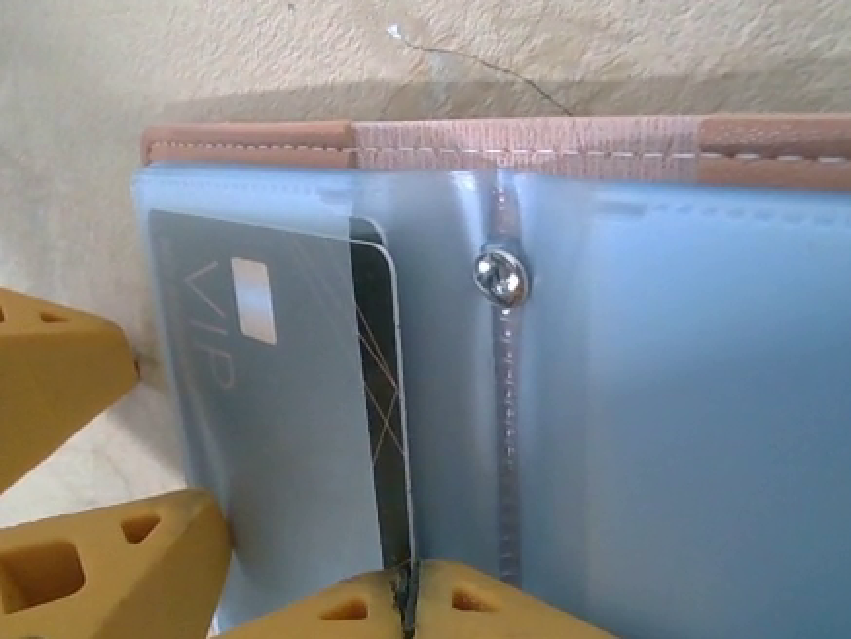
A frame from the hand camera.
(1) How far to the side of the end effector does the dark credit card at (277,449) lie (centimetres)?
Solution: Left: 2.0cm.
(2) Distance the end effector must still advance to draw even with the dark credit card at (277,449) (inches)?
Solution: 1.0in.
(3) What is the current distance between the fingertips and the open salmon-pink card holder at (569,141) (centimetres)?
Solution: 5.7cm.
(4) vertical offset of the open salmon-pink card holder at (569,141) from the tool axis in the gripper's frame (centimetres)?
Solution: Up: 5.4cm.
